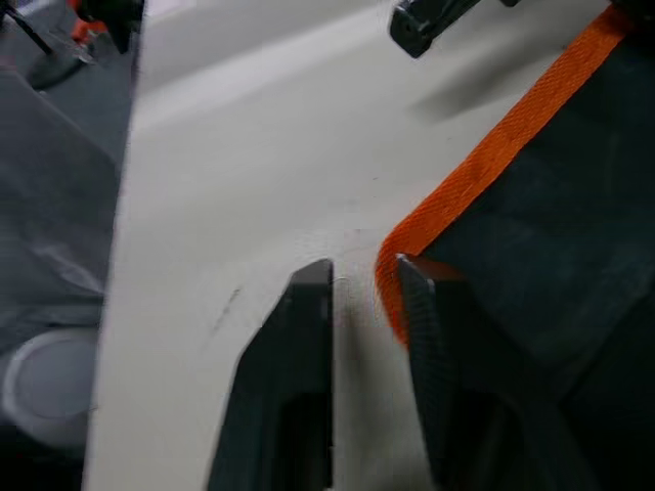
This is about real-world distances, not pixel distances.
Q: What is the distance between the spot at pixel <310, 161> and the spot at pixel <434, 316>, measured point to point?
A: Approximately 3.3 in
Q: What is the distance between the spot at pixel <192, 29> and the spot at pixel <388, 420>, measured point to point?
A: Approximately 8.3 in
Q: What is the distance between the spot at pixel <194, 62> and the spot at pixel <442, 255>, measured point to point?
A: Approximately 6.2 in
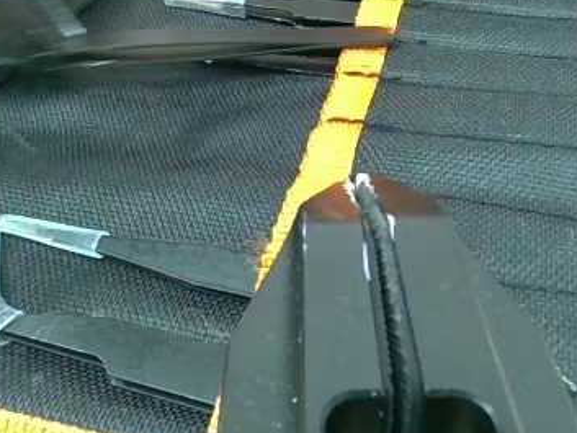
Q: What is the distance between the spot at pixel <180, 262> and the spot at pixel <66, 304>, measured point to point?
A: Approximately 0.8 in
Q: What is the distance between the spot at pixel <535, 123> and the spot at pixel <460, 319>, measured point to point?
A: Approximately 2.5 in
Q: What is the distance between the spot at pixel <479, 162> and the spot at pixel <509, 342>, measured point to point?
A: Approximately 2.0 in
